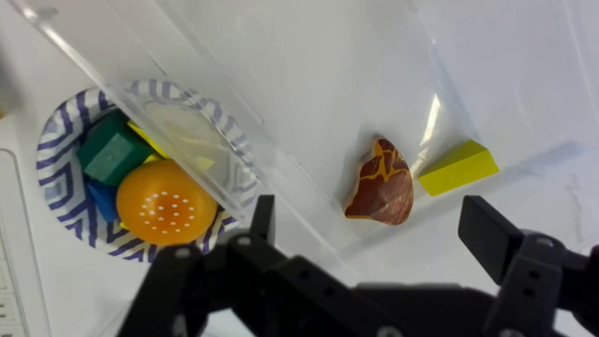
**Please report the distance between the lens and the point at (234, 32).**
approximately 24.8 centimeters

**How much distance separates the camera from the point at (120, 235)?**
approximately 26.4 centimeters

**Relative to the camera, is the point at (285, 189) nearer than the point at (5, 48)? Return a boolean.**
false

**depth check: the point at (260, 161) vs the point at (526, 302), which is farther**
the point at (260, 161)

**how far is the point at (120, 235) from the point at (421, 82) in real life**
approximately 27.1 centimeters

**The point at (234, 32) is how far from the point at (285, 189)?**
approximately 13.9 centimeters

